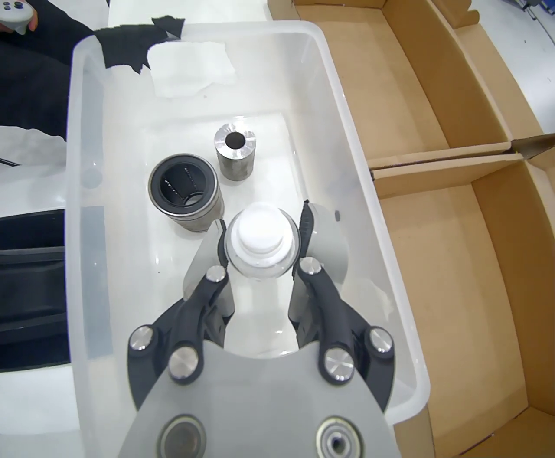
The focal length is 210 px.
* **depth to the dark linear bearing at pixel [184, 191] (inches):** 7.5
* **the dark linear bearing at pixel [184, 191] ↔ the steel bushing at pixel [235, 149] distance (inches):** 2.4
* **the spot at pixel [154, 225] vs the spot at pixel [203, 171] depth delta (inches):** 2.1
